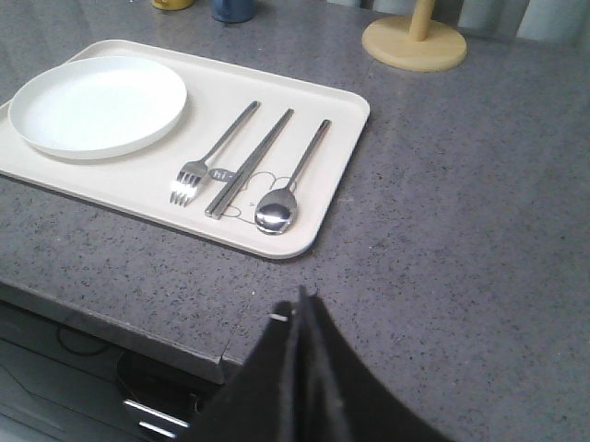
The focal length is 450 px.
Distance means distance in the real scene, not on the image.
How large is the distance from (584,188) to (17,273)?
0.530m

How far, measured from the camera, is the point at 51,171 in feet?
1.474

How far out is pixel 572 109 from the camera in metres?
0.565

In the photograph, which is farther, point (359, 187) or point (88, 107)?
point (88, 107)

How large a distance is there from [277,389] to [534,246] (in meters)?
0.399

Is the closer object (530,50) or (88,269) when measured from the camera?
(88,269)

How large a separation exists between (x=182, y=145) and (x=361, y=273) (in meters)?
0.238

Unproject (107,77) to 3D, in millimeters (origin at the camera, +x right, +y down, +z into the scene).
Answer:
(-226, -163, 560)

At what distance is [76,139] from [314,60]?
0.325m

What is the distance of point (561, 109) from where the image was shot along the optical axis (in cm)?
56.4

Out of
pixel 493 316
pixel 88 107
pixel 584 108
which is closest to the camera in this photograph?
pixel 493 316

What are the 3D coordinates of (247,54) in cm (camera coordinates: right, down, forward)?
(-6.2, -21.5, 62.9)

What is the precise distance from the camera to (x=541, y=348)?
33.9 cm

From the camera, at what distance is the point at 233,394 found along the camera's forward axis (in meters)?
0.073

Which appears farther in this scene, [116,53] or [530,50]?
[530,50]

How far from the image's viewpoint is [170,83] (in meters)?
0.545

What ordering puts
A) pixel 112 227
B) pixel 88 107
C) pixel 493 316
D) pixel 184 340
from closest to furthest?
pixel 184 340 → pixel 493 316 → pixel 112 227 → pixel 88 107

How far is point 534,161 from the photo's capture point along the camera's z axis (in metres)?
0.491

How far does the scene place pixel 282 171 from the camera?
0.464 metres

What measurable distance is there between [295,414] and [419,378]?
265 millimetres

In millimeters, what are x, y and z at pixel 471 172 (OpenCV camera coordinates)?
(187, -39, 475)

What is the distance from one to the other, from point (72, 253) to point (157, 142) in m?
0.155

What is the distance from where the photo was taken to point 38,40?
631mm
